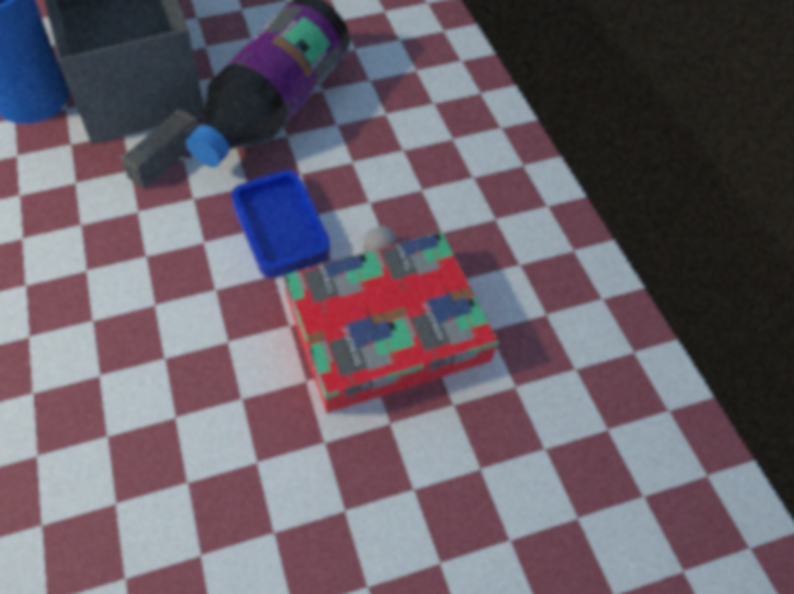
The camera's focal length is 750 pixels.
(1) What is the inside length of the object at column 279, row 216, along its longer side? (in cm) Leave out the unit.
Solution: 7.2
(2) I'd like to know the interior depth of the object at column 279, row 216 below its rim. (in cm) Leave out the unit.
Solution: 0.8
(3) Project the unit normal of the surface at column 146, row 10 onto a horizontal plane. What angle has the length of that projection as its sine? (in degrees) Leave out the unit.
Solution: 0
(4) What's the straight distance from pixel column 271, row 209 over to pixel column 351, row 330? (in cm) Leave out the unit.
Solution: 13.2
